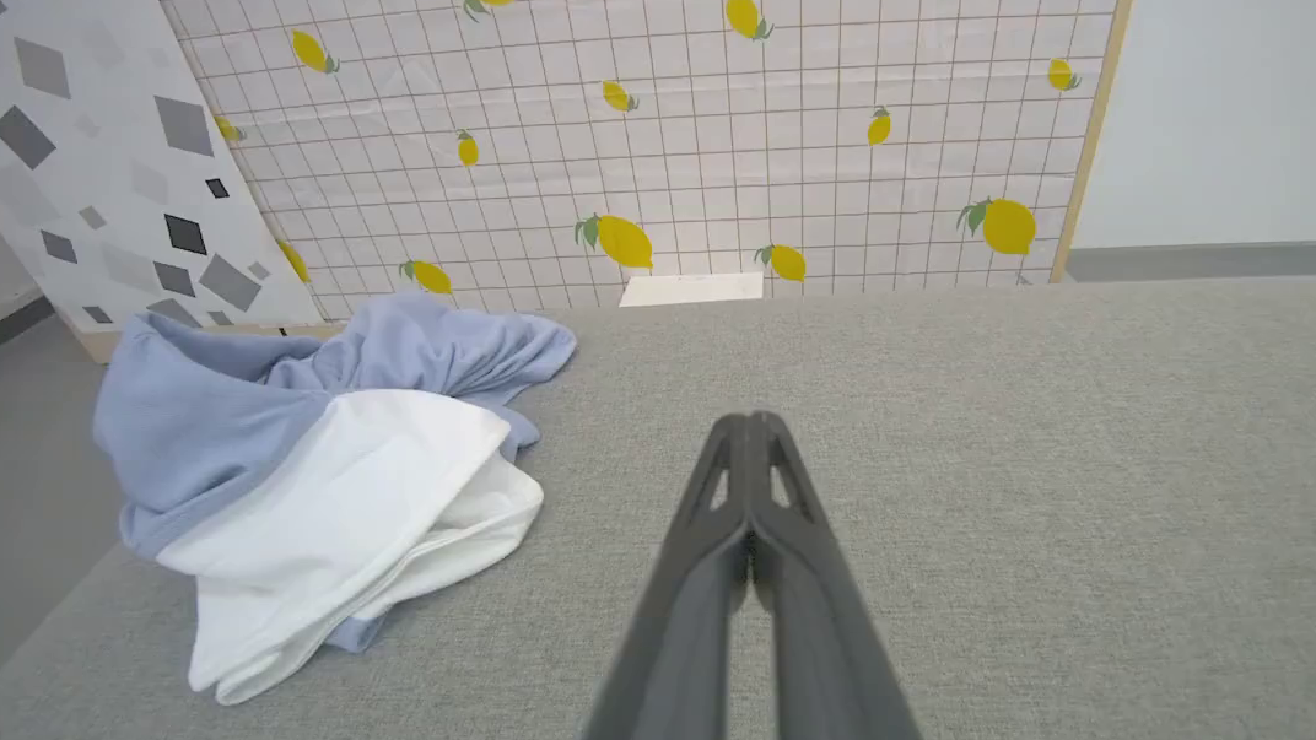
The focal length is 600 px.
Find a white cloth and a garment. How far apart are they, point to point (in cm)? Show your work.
White cloth: at (394, 507), depth: about 23.6 cm
Garment: at (307, 431), depth: about 23.5 cm
Offset in the image plane: about 4.6 cm
Depth offset = 23.6 - 23.5 = 0.1 cm
Straight-line distance = sqrt(offset in the image plane^2 + depth offset^2) = sqrt(4.6^2 + 0.1^2) = 4.6 cm
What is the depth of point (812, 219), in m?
0.906
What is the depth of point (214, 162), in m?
0.884
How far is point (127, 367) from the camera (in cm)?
20.7
